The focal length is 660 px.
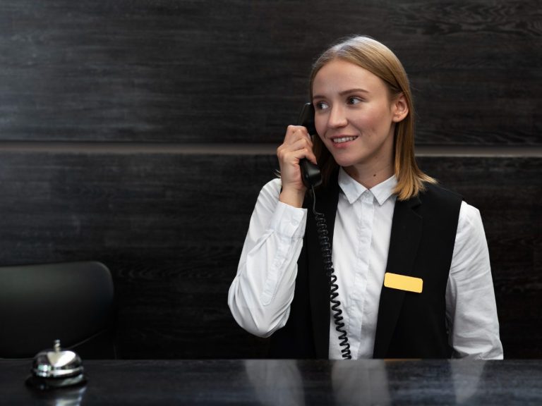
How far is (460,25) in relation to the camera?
2260mm

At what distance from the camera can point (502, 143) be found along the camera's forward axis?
2.30 metres

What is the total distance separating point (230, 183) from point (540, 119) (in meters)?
1.10

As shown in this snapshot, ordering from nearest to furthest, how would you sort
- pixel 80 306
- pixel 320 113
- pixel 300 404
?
pixel 300 404
pixel 320 113
pixel 80 306

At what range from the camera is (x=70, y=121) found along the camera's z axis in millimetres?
2260

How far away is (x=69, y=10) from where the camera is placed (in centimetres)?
222

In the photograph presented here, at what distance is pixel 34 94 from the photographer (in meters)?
2.25

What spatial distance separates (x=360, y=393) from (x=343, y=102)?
2.61 feet

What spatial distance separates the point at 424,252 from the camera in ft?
5.45

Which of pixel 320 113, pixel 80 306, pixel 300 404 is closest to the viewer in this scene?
pixel 300 404

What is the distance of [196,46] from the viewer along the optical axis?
2.25m

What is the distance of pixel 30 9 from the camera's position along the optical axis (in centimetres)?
222

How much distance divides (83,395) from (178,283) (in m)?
1.30

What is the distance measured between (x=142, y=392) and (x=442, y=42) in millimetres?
1677

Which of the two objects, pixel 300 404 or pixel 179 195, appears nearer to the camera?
pixel 300 404

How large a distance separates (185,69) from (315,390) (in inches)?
57.4

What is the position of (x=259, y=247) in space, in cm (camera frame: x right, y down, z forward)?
(-3, 11, 162)

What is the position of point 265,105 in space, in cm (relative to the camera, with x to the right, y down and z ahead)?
(-2, -34, 227)

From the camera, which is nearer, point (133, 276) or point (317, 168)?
point (317, 168)

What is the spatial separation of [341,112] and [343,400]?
80 cm

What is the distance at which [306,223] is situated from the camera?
172cm

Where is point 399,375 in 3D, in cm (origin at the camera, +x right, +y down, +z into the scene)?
(22, 30, 113)
